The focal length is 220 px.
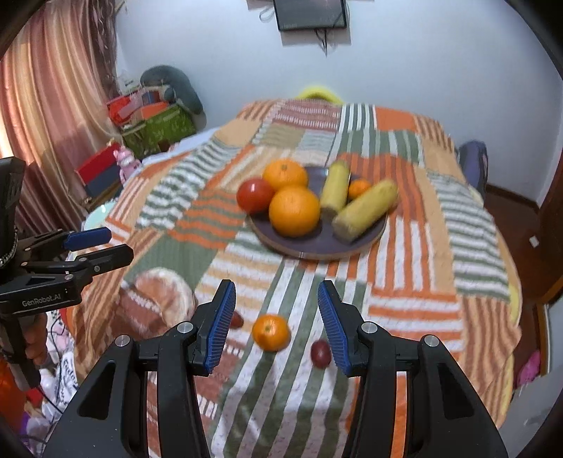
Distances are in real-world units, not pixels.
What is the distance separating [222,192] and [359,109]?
19.54 inches

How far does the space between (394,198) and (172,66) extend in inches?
68.89

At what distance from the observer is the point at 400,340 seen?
0.069m

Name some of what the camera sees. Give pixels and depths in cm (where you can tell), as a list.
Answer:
- loose mandarin [271,332]: 17.4 cm
- dark round plate [316,246]: 25.8 cm
- wrapped pink pomelo wedge [160,299]: 21.6 cm
- small mandarin [358,187]: 28.7 cm
- red tomato [254,196]: 27.0 cm
- screen [310,13]

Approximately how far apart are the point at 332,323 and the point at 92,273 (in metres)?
0.164

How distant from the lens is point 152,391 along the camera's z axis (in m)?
0.148

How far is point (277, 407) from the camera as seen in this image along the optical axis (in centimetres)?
14.1

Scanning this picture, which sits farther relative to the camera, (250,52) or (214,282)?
(250,52)

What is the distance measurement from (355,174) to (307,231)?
0.504 feet

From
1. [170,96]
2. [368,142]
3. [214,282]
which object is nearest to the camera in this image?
[214,282]

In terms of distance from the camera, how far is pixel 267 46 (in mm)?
988

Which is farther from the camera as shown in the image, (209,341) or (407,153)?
(407,153)

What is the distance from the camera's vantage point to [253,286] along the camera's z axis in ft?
0.771

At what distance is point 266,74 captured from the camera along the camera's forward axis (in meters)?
1.143

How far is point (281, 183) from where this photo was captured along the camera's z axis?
0.289m

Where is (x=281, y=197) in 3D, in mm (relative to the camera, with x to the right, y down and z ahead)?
(7, -43, 259)

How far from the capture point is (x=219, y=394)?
0.461 feet

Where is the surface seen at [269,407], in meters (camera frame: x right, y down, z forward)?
(-0.005, 0.147, 0.141)
